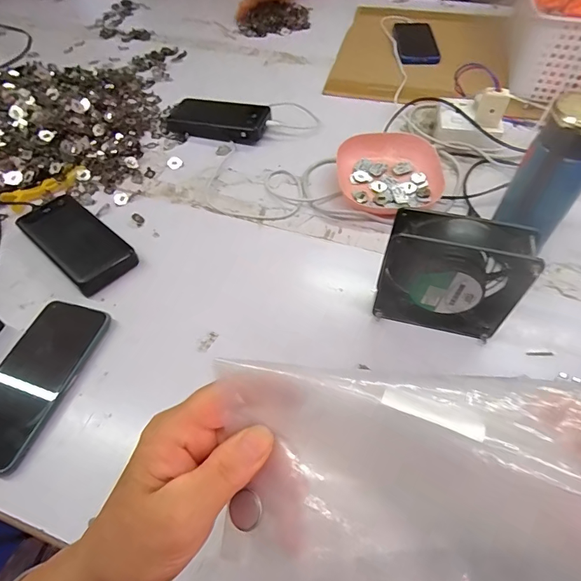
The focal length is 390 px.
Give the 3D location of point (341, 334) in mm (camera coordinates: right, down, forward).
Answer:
(54, 46, 413)

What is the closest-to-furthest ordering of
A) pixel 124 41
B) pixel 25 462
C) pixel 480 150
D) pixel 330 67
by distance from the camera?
pixel 25 462 < pixel 480 150 < pixel 330 67 < pixel 124 41

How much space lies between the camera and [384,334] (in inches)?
16.03

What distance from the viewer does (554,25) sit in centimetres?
57.8

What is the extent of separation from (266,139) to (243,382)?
499 mm

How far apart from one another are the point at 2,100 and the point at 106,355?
46.6 centimetres

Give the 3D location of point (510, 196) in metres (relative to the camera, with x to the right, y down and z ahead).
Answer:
(0.238, -0.102, 0.426)

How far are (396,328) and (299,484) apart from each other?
0.801 ft

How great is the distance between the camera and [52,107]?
0.599 m

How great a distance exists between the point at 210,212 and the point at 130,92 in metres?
0.379

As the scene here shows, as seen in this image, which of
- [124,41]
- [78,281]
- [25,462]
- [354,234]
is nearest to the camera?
[25,462]

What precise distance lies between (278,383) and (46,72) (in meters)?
0.756

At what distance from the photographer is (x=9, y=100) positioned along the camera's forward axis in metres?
0.582

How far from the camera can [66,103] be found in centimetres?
62.7

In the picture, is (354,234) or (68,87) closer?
(354,234)

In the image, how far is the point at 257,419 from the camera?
0.204 metres

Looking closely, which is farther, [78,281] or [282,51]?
[282,51]

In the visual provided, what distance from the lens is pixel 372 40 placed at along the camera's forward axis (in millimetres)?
807

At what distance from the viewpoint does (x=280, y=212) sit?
1.701ft

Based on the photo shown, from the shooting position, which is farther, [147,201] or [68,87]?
[68,87]

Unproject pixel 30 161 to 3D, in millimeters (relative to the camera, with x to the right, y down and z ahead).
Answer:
(-361, -179, 543)

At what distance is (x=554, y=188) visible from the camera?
0.378 m

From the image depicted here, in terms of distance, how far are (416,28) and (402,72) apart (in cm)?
19.9
